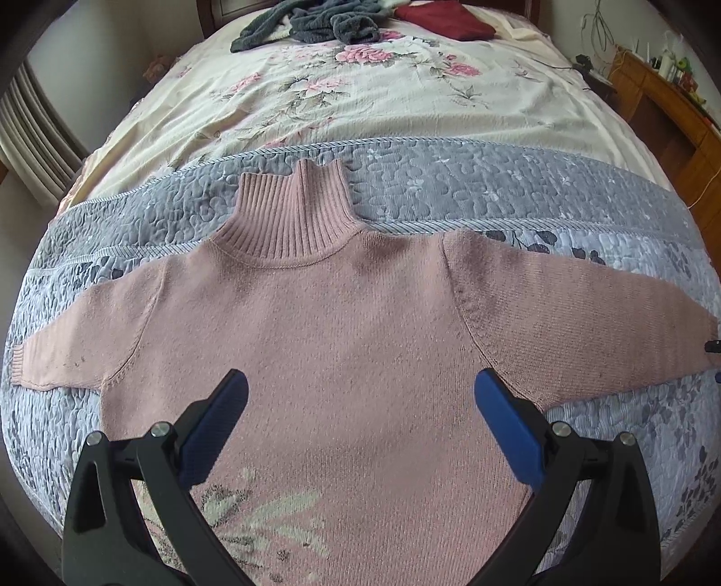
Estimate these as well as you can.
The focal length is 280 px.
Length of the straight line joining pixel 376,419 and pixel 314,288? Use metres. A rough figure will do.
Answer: approx 0.13 metres
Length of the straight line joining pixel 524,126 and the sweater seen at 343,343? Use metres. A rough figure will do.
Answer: approx 0.44 metres
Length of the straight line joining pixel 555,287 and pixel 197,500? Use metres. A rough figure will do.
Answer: approx 0.39 metres
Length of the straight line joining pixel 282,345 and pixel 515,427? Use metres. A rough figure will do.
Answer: approx 0.21 metres
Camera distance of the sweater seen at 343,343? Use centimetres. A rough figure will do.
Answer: Roughly 23 centimetres.
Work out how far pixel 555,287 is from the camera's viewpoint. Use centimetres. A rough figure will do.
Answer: Close to 22 centimetres.
